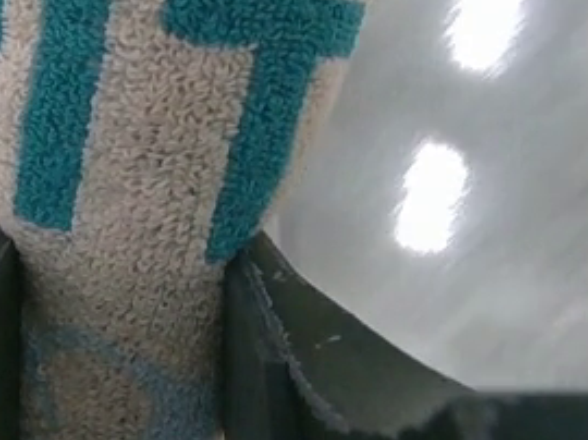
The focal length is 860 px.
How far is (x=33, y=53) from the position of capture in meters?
0.109

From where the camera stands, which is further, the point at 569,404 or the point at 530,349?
the point at 530,349

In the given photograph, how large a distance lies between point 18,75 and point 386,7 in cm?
7.4

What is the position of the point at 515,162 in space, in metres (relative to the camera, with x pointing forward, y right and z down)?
(0.172, 0.042, -0.012)

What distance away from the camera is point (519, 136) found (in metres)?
0.170

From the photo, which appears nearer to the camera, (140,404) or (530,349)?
(140,404)

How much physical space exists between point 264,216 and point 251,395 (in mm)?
38

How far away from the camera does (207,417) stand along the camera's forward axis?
0.135m

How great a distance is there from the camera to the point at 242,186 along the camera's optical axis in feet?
0.398

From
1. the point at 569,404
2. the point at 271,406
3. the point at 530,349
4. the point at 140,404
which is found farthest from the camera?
the point at 530,349

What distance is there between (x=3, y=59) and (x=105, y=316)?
0.040 metres

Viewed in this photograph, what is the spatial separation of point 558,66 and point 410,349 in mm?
67

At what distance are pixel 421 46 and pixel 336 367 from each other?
0.092 meters

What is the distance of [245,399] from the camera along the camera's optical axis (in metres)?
0.103

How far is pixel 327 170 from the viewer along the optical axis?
17.2 centimetres

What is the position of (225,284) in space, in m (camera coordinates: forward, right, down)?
(0.123, -0.010, 0.009)

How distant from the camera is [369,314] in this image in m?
0.187

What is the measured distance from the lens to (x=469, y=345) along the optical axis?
19.1 centimetres

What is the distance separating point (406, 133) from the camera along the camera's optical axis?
0.169 meters

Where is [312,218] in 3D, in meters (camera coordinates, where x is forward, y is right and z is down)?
(0.177, 0.003, 0.000)

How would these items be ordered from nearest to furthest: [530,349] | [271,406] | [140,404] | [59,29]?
1. [271,406]
2. [59,29]
3. [140,404]
4. [530,349]
